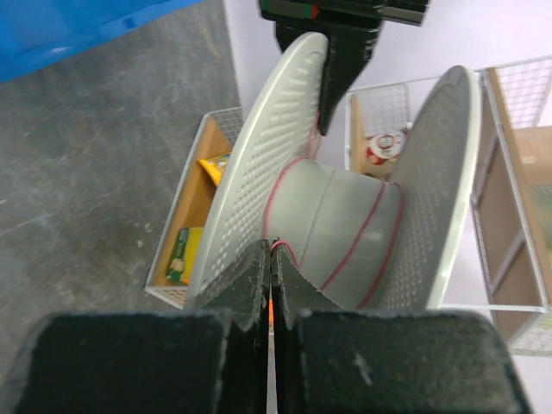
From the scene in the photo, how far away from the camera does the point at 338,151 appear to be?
0.687 metres

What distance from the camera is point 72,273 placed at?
0.323 metres

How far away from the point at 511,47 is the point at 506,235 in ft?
1.275

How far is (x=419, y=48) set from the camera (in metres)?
0.598

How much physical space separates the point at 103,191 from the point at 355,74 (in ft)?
0.987

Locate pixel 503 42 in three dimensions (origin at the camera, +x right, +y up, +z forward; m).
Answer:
(0.382, 0.275, 0.557)

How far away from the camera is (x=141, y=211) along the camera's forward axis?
413mm

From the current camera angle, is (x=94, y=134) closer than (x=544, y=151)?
Yes

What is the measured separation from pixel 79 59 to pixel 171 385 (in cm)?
40.7

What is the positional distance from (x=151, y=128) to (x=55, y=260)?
0.204m

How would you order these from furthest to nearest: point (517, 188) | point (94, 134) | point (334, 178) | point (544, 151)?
point (544, 151)
point (94, 134)
point (517, 188)
point (334, 178)

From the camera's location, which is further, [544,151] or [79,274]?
[544,151]

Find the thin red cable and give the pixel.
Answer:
(282,242)

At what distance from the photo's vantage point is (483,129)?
0.417 m

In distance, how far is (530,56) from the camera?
1.805 ft

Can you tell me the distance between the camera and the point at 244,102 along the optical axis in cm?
71.3

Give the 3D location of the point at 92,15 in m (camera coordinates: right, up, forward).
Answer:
(-0.197, 0.208, 0.361)

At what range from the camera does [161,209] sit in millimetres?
449
